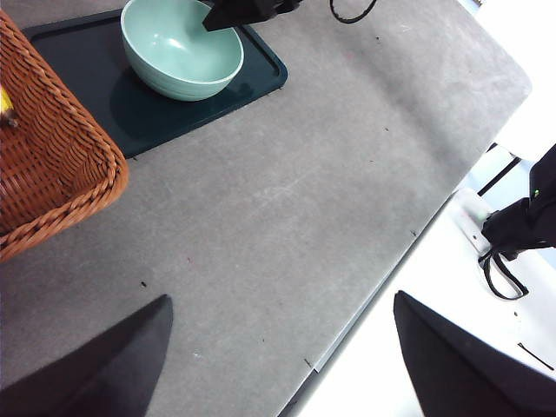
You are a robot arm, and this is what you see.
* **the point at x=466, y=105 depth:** 692mm
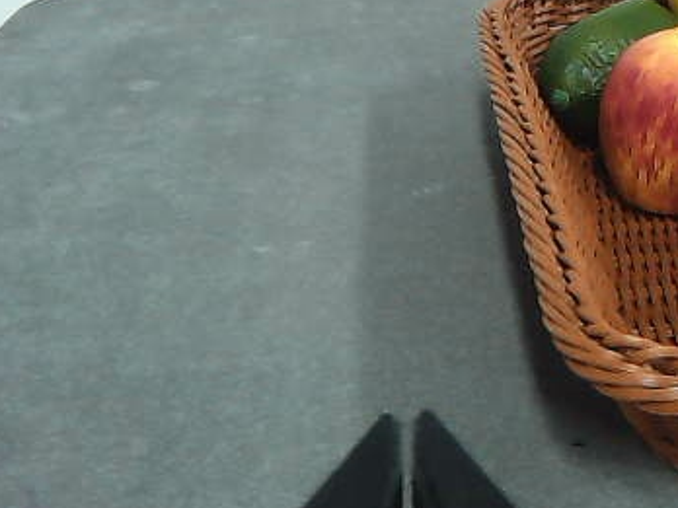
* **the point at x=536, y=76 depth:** 400mm
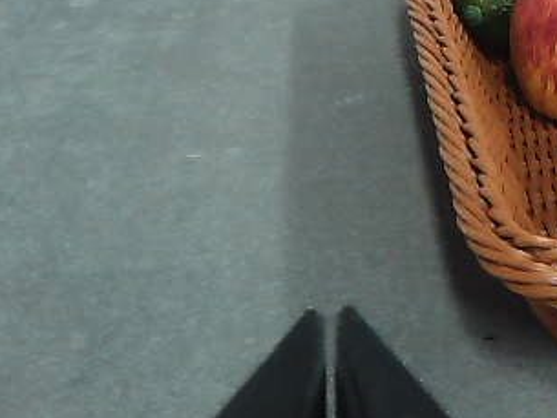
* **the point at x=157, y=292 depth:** 307mm
